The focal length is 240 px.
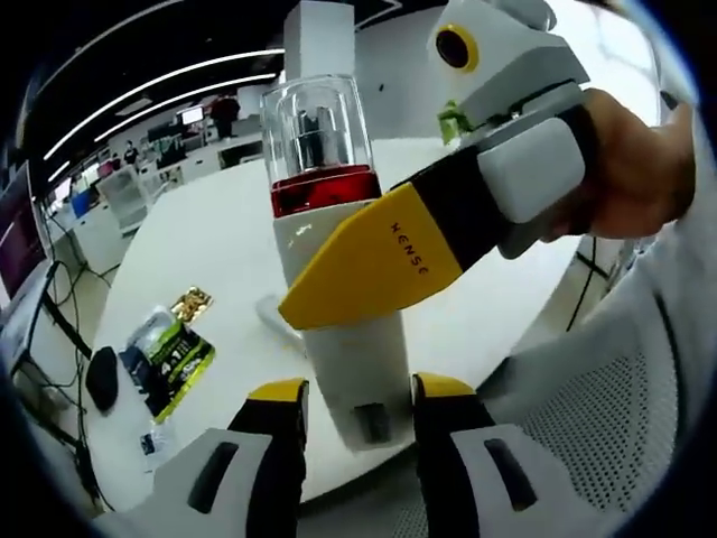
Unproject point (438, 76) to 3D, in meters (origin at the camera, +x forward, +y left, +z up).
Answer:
(1.947, -0.864, 2.200)

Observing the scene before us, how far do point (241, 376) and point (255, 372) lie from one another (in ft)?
0.054

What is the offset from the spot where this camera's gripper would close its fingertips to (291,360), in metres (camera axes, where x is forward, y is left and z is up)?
(0.086, 0.066, -0.037)

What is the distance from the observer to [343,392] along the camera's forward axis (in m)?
0.078

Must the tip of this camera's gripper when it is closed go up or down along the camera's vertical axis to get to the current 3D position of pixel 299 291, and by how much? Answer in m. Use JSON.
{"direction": "up", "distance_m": 0.045}

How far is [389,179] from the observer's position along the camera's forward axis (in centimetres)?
60.9

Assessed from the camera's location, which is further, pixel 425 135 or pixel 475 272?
pixel 425 135

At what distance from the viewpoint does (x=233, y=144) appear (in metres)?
1.990

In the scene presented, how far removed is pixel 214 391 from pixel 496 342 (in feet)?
0.959

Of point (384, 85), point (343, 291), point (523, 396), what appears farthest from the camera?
point (384, 85)

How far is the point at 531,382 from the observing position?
0.567 ft

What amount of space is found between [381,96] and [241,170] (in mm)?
2799

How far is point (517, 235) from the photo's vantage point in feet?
0.198

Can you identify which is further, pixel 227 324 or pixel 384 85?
pixel 384 85

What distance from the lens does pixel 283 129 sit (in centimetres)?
6.4

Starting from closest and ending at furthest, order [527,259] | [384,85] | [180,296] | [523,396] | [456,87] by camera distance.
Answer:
[523,396], [180,296], [527,259], [456,87], [384,85]

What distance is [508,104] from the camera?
0.075 meters

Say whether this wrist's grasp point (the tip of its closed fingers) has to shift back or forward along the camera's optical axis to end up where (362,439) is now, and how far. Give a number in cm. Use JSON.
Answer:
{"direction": "back", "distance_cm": 3.9}

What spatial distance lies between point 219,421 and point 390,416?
0.572ft

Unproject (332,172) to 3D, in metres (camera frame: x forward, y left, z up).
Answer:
(0.067, 0.009, 0.029)

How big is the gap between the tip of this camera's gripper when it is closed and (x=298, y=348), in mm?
105

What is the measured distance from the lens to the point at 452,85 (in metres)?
1.898

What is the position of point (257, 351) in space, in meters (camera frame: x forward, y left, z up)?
(0.216, 0.108, -0.083)

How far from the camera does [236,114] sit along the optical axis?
292.7 cm

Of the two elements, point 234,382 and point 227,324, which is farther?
point 227,324

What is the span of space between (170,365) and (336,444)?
0.200 metres

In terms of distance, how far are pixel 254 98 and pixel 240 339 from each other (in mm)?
5285
